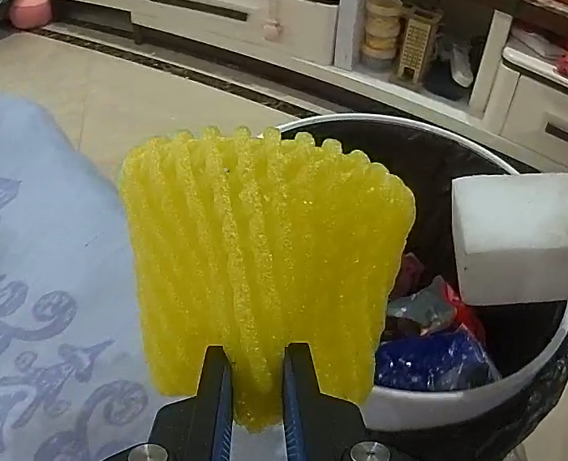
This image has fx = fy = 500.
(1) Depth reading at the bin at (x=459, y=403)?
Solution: 18.6 centimetres
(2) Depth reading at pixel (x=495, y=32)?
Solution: 98.0 centimetres
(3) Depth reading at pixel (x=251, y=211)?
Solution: 10.3 centimetres
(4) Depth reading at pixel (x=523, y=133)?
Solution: 103.6 centimetres
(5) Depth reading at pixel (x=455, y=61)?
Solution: 116.8 centimetres
